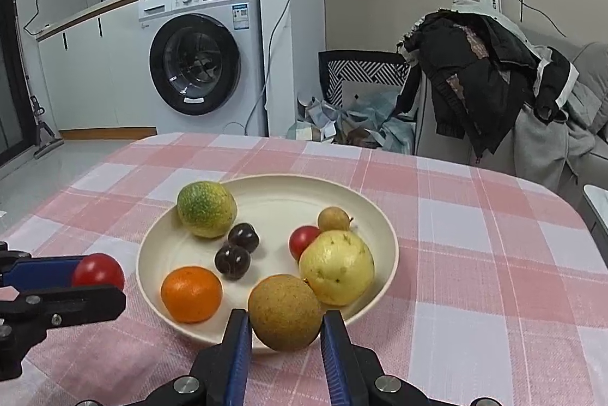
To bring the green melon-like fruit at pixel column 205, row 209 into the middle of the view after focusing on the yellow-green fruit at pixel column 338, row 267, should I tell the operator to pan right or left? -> left
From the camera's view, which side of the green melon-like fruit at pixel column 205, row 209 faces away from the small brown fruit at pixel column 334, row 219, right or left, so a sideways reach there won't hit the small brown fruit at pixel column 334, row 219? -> left
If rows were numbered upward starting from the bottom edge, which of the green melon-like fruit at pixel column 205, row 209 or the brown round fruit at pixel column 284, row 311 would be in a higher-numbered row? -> the green melon-like fruit
